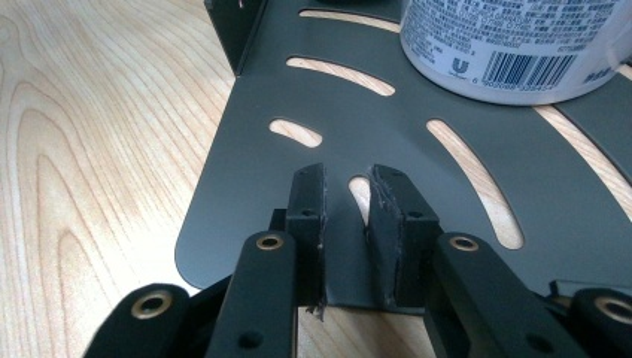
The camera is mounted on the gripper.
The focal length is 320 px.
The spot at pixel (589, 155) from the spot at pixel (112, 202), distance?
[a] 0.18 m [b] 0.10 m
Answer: a
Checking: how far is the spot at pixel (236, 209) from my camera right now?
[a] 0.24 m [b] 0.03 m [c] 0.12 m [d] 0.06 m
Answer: c
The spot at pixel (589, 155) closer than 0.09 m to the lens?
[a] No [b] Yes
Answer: a
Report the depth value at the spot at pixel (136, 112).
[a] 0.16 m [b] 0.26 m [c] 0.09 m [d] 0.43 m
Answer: a
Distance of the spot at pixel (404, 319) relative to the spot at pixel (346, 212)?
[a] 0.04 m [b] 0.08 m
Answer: a
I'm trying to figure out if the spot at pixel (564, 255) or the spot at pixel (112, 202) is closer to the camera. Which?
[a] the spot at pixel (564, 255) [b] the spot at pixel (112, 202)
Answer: a
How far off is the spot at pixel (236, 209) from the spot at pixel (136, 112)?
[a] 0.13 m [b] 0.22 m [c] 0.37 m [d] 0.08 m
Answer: d
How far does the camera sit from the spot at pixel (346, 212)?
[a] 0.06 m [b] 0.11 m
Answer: b
